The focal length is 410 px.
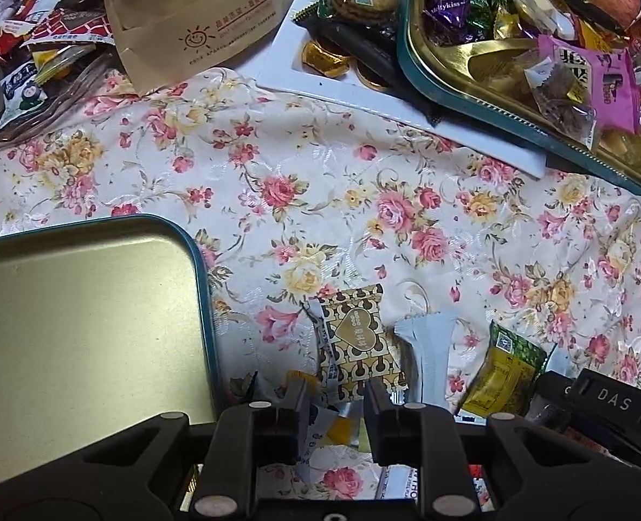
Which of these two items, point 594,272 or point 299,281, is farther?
point 594,272

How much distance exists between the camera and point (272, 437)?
3.80 inches

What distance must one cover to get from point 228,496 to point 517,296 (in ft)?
0.89

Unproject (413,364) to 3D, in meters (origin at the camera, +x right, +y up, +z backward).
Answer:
(0.056, -0.062, -0.233)

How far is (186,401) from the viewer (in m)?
0.23

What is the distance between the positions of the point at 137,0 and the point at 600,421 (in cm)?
36.7

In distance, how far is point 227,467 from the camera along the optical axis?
7.0cm

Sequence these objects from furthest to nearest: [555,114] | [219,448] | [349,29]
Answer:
1. [349,29]
2. [555,114]
3. [219,448]

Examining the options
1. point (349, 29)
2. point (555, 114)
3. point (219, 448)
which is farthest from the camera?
point (349, 29)

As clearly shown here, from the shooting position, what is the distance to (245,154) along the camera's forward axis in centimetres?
27.0

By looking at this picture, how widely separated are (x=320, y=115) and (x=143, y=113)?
0.396 ft

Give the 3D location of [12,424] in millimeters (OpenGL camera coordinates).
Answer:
(-227, -112, -212)

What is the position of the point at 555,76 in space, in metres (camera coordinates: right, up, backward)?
(0.159, 0.131, -0.224)

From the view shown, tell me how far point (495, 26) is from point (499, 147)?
0.311ft

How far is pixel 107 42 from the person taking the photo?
233 millimetres

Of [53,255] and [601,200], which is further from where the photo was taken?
[601,200]

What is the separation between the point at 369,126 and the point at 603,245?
223mm

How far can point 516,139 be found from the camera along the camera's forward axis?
0.933 feet

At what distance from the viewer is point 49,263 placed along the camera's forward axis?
240mm

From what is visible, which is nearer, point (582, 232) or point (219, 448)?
point (219, 448)

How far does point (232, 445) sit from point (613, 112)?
1.176 feet

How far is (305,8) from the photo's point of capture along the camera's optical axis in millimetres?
284

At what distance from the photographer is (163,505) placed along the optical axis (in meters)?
0.05
